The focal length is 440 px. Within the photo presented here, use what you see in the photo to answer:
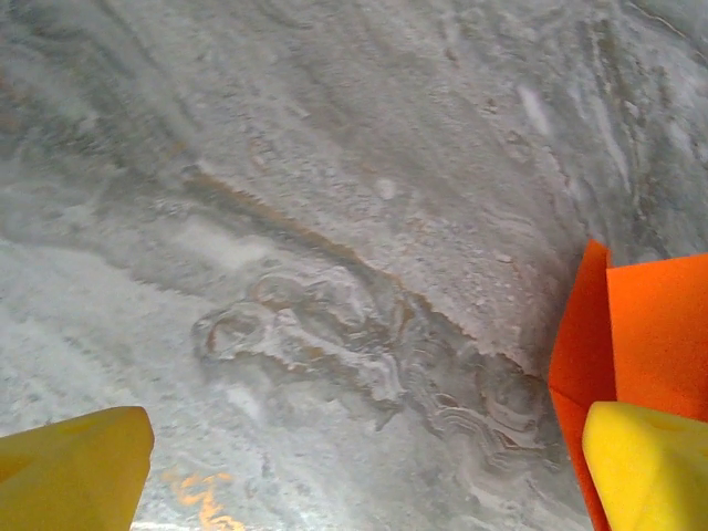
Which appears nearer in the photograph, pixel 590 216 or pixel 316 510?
pixel 316 510

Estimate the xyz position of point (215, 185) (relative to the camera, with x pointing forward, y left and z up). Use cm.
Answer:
(17.5, 5.8, 3.3)

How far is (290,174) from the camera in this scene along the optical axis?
189 millimetres

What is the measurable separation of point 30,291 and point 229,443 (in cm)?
9.3

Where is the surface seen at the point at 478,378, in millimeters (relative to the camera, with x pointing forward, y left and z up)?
(237, -65, -62)

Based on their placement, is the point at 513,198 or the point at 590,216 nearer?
the point at 513,198

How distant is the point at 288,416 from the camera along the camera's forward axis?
190mm

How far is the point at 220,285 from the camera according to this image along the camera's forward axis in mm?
177

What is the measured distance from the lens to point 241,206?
0.180 meters

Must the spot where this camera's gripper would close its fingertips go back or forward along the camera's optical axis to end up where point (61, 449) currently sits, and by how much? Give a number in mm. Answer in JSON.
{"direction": "back", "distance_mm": 23}

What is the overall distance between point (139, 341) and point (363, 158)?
4.86 inches

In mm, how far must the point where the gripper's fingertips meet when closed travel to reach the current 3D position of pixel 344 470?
125

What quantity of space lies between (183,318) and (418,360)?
11.4 cm

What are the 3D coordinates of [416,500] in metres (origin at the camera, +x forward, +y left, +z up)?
(0.220, -0.029, -0.120)

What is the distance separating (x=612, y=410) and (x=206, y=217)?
150mm

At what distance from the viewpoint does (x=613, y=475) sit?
0.272ft

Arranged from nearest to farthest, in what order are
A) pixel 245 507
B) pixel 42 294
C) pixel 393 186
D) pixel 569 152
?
pixel 42 294 < pixel 245 507 < pixel 393 186 < pixel 569 152

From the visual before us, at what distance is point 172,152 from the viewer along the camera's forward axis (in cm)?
16.8

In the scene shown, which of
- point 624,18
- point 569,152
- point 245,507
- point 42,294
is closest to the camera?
point 42,294

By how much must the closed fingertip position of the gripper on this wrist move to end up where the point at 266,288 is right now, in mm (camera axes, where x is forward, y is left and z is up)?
(92, 41, 26)

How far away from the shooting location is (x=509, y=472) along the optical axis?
0.249m

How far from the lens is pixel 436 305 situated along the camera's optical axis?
0.225m

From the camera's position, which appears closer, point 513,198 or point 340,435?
point 340,435

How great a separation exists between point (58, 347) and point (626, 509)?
0.173 m

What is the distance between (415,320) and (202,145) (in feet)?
0.416

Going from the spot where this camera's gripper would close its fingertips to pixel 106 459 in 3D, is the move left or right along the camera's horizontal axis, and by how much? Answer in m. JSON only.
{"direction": "left", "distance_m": 0.047}

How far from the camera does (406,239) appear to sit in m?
0.216
